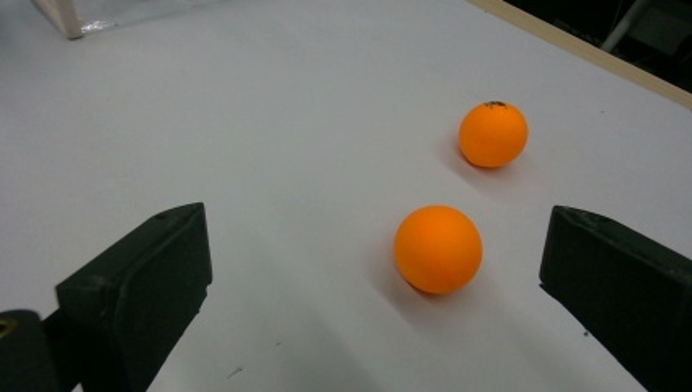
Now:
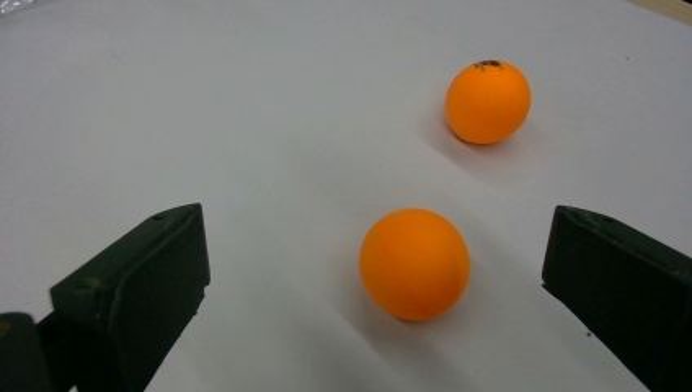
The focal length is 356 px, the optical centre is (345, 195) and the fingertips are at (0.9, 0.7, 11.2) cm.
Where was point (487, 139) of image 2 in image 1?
[492, 163]
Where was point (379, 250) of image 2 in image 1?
[412, 234]
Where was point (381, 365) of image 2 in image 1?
[408, 329]
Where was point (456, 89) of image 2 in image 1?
[468, 122]
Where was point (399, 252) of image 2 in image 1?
[429, 235]
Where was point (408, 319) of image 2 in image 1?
[433, 292]
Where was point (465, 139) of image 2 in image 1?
[474, 163]
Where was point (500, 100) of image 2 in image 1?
[504, 132]
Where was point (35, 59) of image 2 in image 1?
[115, 71]
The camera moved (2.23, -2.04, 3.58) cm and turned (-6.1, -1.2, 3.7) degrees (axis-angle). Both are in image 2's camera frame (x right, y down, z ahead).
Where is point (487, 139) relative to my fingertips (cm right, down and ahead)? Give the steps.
Match in image 1: (492, 163)
Lens distortion: small
Corrected for the turn = (492, 163) rotated by (6.1, 1.2, -3.7) degrees = (500, 114)
Disparity in y = 114 − 139 = -25 px
Pixels from centre = 114 − 195 = -81 px
Depth = (focal length × move down − pixels from centre × move ahead) / disparity = (356 × (-2.04) − (-81) × 3.58) / (-25) = (-726.24 − (-289.98)) / (-25) = -436.26 / (-25) = 17.5 cm
Right of the camera = (x − centre x) × depth / focal length = (487 − 345) × 17.5 / 356 = 7.0 cm
Down from the camera = (y − centre y) × depth / focal length = (139 − 195) × 17.5 / 356 = -2.8 cm
Offset = (right, down, depth) − fingertips = (7.0, -2.8, 17.5) − (0.9, 0.7, 11.2) = (6.1, -3.5, 6.3) cm
Between the fingers? no
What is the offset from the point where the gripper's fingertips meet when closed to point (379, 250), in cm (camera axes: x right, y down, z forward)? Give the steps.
Match in image 1: (412, 234)
Lens distortion: small
Corrected for the turn = (412, 234) rotated by (6.1, 1.2, -3.7) degrees = (421, 191)
Disparity in y = 191 − 250 = -59 px
Pixels from centre = 191 − 195 = -4 px
Depth = (focal length × move down − pixels from centre × move ahead) / disparity = (356 × (-2.04) − (-4) × 3.58) / (-59) = (-726.24 − (-14.32)) / (-59) = -711.92 / (-59) = 12.1 cm
Right of the camera = (x − centre x) × depth / focal length = (379 − 345) × 12.1 / 356 = 1.2 cm
Down from the camera = (y − centre y) × depth / focal length = (250 − 195) × 12.1 / 356 = 1.9 cm
Offset = (right, down, depth) − fingertips = (1.2, 1.9, 12.1) − (0.9, 0.7, 11.2) = (0.3, 1.2, 0.9) cm
Between the fingers? maybe
